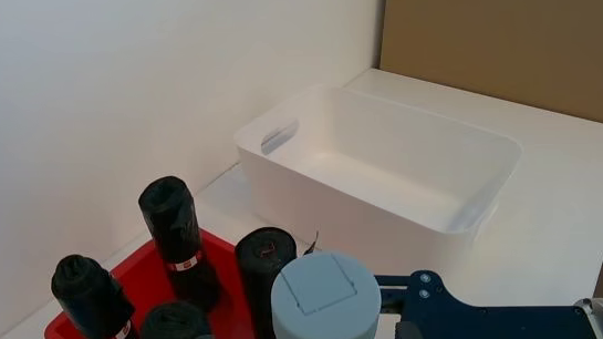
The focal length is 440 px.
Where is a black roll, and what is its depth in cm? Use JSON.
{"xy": [167, 206], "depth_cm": 36.7}
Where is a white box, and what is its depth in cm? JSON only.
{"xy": [395, 183], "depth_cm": 62.4}
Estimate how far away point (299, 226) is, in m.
0.535
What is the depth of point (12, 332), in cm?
47.1
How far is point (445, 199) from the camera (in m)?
0.591
